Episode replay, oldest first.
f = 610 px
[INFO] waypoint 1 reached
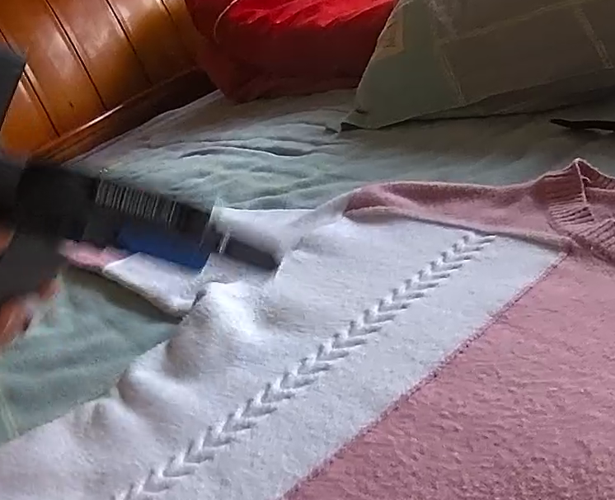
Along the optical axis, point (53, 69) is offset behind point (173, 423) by ninety-five centimetres.
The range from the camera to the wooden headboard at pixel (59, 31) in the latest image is one hundred twenty-three centimetres.
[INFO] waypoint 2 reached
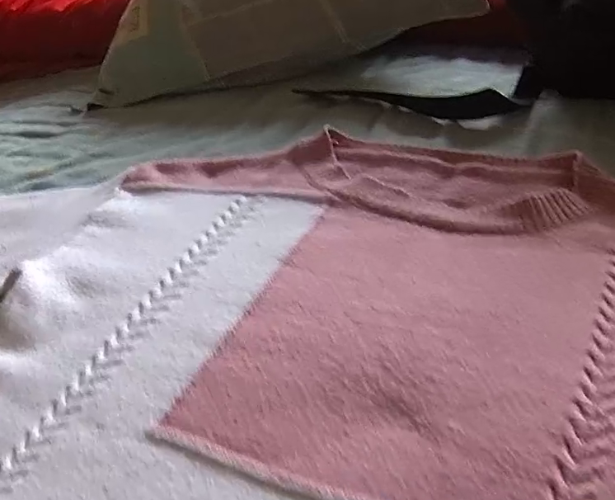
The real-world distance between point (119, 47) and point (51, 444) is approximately fifty-six centimetres.
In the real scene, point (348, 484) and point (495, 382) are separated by eight centimetres, point to point.
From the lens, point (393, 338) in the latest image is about twenty-nine centimetres away.
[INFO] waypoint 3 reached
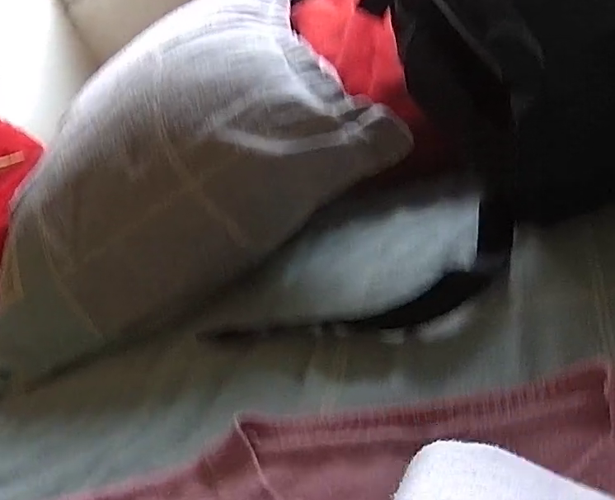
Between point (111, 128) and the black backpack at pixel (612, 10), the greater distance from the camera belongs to point (111, 128).
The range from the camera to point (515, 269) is thirty-seven centimetres.
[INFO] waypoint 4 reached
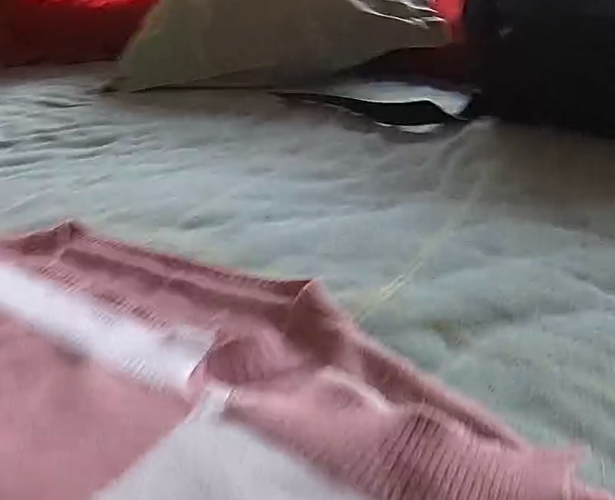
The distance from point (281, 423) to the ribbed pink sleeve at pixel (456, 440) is six centimetres.
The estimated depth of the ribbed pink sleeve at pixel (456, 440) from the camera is twenty centimetres.
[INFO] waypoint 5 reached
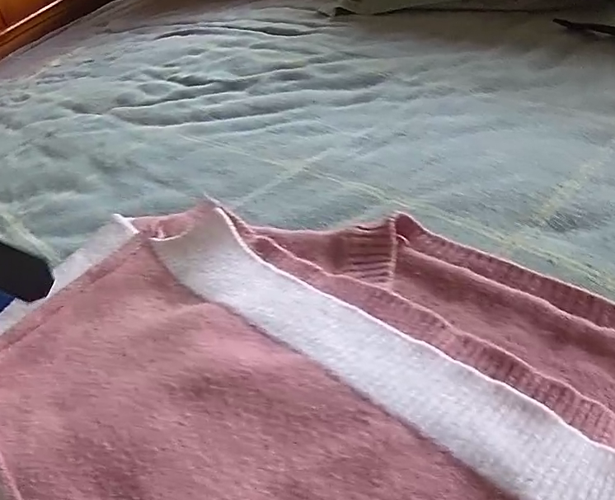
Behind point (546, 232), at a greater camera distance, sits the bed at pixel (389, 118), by fourteen centimetres.
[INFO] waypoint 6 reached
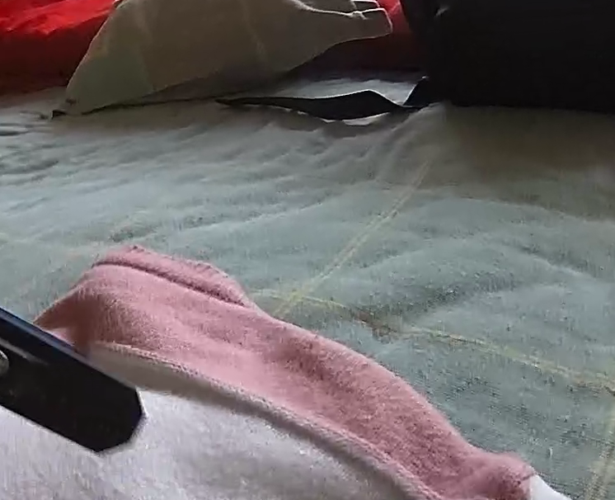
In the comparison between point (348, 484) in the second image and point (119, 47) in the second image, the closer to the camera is point (348, 484) in the second image.
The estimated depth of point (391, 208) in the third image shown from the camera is fifty-one centimetres.
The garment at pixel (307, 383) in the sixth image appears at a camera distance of nineteen centimetres.
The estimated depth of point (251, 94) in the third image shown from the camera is fifty centimetres.
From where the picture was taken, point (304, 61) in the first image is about ninety-four centimetres away.
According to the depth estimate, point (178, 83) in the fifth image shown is sixty-two centimetres from the camera.
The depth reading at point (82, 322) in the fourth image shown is twenty-eight centimetres.
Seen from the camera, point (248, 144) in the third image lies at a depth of forty-six centimetres.
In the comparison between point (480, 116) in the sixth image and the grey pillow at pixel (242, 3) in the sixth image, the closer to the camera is point (480, 116) in the sixth image.
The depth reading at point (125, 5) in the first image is one hundred thirty-two centimetres.
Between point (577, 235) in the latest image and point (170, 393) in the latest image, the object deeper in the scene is point (577, 235) in the latest image.
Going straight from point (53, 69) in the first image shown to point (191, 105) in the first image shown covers thirty-two centimetres.
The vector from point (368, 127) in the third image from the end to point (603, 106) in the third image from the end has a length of twenty-four centimetres.
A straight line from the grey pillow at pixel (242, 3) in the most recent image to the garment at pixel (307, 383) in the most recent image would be sixty-two centimetres long.
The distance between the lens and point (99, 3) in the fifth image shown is one hundred twenty-three centimetres.
